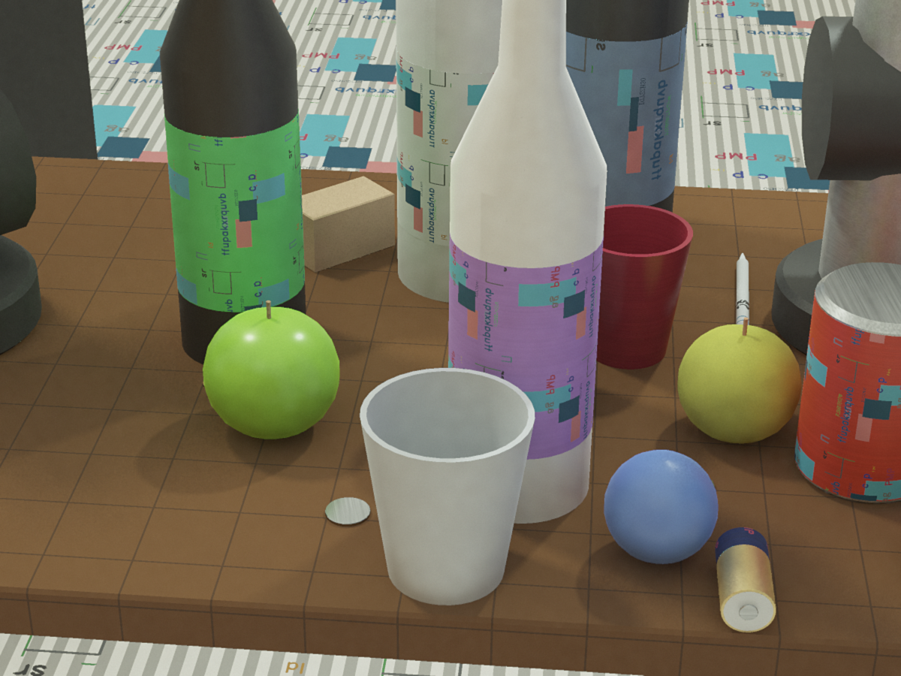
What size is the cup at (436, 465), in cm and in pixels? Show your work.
Physical size ≈ 11.4 cm
Edges: (410, 597), (456, 368)
Size in pixels = √((456 − 410)² + (597 − 368)²) = 234 px
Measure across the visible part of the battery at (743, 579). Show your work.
Physical size ≈ 2.6 cm
Edges: (717, 583), (771, 576)
Size in pixels = √((771 − 717)² + (583 − 576)²) = 54 px
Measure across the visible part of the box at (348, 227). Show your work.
Physical size ≈ 5.0 cm
Edges: (335, 185), (357, 257)
Size in pixels = √((357 − 335)² + (257 − 185)²) = 75 px
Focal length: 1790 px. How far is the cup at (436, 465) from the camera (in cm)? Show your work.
Depth = focal length × physical size ÷ size in pixels = 1790 × 11.4 ÷ 234 = 87.2 cm
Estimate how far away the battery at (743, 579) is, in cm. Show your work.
Depth = focal length × physical size ÷ size in pixels = 1790 × 2.6 ÷ 54 = 86.2 cm
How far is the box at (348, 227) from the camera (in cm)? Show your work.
Depth = focal length × physical size ÷ size in pixels = 1790 × 5.0 ÷ 75 = 119.3 cm
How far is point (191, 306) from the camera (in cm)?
104.7
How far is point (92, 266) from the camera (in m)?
1.170
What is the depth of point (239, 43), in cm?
96.3
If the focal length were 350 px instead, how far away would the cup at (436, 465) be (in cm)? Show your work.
Depth = focal length × physical size ÷ size in pixels = 350 × 11.4 ÷ 234 = 17.1 cm
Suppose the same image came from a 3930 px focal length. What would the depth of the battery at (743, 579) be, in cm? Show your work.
Depth = focal length × physical size ÷ size in pixels = 3930 × 2.6 ÷ 54 = 189.2 cm
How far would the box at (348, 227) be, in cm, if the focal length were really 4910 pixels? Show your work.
Depth = focal length × physical size ÷ size in pixels = 4910 × 5.0 ÷ 75 = 327.3 cm
